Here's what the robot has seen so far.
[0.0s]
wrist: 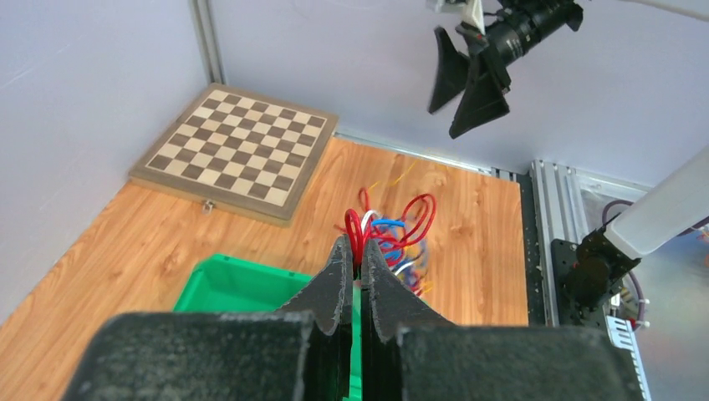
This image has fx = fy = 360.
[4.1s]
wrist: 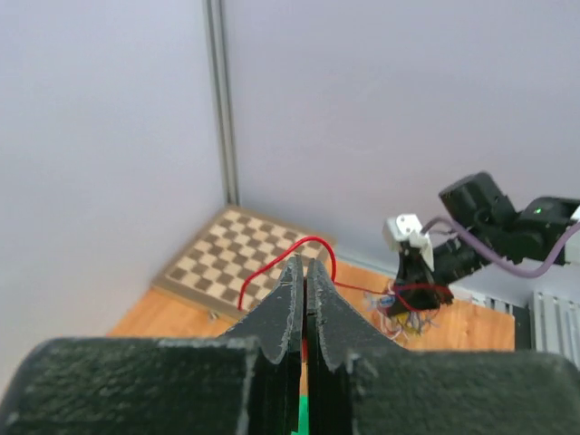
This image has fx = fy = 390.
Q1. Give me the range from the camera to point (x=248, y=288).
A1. Its depth is about 781 mm.

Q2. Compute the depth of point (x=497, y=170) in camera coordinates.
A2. Its depth is about 699 mm.

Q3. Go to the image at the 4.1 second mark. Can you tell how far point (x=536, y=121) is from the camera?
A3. It's about 628 mm away.

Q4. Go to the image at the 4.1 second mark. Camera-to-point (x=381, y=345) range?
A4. Maybe 71 mm.

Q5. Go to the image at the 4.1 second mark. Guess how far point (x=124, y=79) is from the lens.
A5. Looks like 608 mm.

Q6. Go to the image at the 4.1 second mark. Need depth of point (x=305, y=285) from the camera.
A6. Close to 113 mm.

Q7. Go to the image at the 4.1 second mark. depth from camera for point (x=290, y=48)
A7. Depth: 733 mm.

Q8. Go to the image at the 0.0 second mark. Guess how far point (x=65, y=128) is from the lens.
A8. Point (x=65, y=128) sits about 483 mm away.

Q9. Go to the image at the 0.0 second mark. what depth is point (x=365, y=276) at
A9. Its depth is about 101 mm.

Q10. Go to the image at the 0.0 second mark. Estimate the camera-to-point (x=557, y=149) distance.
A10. Depth: 762 mm.

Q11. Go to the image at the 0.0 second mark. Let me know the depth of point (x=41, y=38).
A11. The depth is 425 mm.

